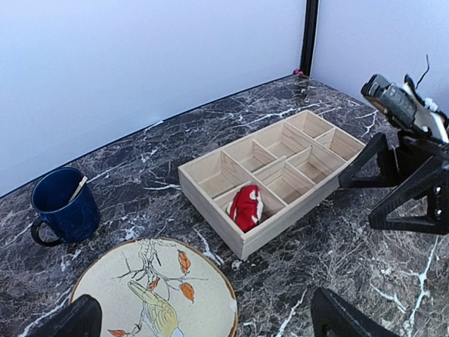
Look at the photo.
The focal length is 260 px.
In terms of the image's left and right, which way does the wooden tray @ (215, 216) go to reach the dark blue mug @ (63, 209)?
left
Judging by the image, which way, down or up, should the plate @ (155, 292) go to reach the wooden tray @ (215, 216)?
up
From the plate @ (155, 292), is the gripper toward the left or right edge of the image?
right
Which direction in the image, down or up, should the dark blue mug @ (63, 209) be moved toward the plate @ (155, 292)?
down
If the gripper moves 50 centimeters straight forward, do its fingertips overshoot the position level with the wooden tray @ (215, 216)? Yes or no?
yes
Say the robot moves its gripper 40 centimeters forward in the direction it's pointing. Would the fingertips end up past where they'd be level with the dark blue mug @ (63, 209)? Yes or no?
yes
